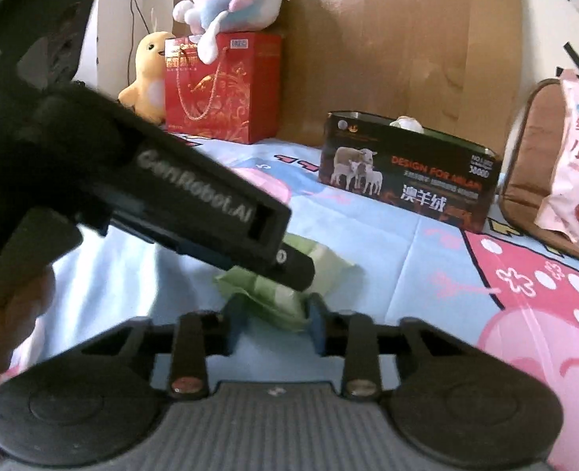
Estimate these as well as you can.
Q: The spot at pixel 375,233 and the spot at pixel 299,160: how much farther off is the second one?
A) 17 cm
B) 10 cm
C) 28 cm
A: A
Q: The spot at pixel 148,396 and the spot at pixel 250,343: how much farther off is the second one?
A) 6 cm
B) 9 cm
A: B
Q: The spot at pixel 464,436 and the spot at pixel 111,9: how much farther off is the second one?
A) 45 cm
B) 91 cm
C) 183 cm
A: A
Q: The spot at pixel 403,315 — depth?
A) 5 cm
B) 8 cm
C) 11 cm
D) 17 cm
A: D
